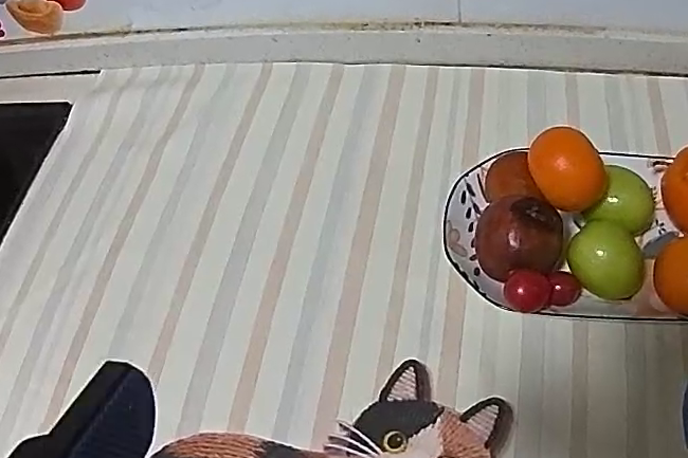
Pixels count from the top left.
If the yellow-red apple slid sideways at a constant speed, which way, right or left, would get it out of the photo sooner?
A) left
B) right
B
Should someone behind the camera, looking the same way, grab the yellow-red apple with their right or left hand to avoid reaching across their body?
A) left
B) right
B
